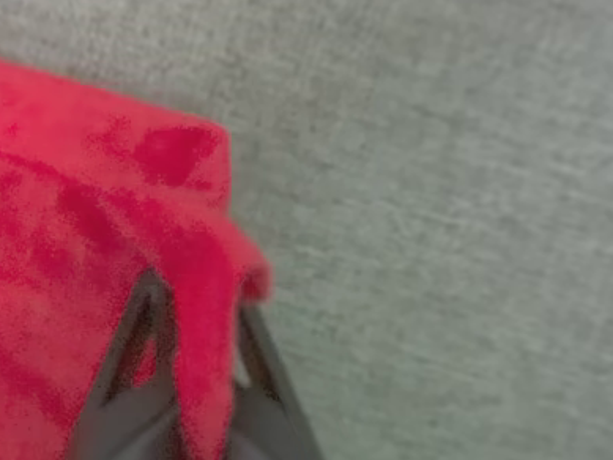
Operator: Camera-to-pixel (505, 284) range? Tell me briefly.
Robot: Depth: 116 millimeters.
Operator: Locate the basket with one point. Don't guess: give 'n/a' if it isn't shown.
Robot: n/a
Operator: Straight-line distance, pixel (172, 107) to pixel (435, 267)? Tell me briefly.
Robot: Roughly 43 millimeters in a straight line.
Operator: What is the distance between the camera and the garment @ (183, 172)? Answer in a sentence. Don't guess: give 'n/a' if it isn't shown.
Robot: It's about 96 millimeters away.
